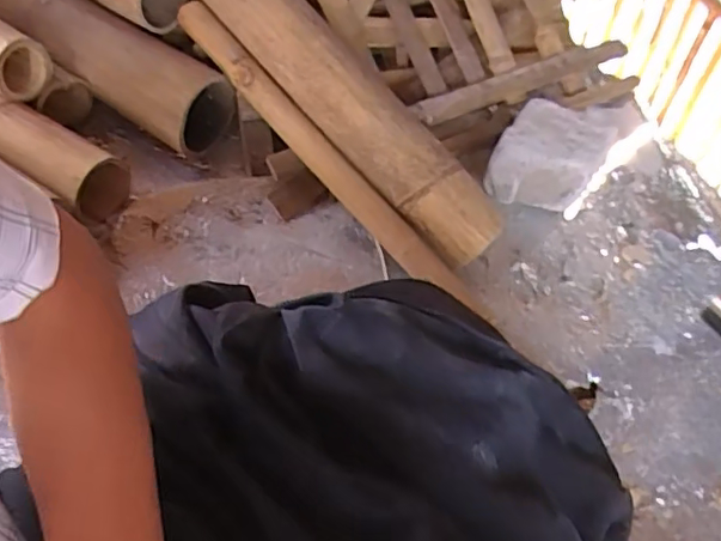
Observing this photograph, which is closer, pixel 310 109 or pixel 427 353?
pixel 427 353

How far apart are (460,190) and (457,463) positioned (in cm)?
32.0

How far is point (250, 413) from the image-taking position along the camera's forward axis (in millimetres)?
432

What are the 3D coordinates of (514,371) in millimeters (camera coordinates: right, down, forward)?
(123, 81, 548)

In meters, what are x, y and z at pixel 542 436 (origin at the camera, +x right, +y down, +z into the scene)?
(0.152, 0.139, 0.576)

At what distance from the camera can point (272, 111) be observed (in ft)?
2.54

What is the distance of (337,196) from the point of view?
774mm

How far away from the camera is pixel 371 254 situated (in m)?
0.78

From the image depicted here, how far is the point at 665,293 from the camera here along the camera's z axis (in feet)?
2.60

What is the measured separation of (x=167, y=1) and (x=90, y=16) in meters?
0.10

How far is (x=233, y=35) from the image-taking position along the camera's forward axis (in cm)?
77.8

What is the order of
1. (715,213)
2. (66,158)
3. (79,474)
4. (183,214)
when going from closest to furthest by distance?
(79,474) < (66,158) < (183,214) < (715,213)

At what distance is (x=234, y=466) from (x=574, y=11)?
2431 millimetres

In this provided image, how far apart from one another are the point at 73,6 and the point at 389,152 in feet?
1.45

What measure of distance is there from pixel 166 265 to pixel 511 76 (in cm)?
50.1

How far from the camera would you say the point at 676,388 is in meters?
0.72

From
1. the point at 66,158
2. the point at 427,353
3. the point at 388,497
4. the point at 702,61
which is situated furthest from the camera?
the point at 702,61

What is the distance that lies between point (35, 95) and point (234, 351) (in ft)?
1.70

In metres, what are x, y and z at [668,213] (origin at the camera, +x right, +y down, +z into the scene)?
(0.391, -0.072, 0.874)

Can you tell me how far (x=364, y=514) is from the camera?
1.361 ft

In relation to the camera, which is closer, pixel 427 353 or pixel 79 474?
pixel 79 474

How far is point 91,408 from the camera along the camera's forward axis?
1.198 ft

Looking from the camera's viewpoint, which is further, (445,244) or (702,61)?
(702,61)
